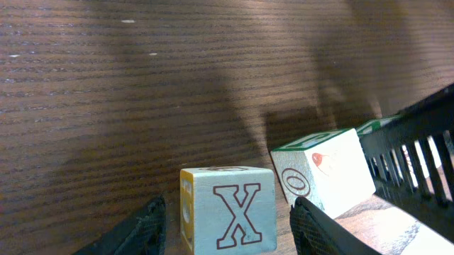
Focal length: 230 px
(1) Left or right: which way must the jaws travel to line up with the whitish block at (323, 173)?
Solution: Right.
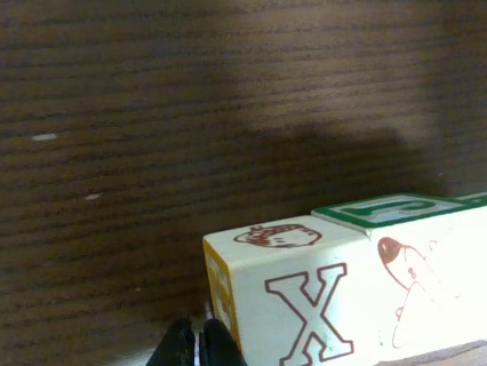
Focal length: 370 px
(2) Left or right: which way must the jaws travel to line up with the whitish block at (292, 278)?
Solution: Right.
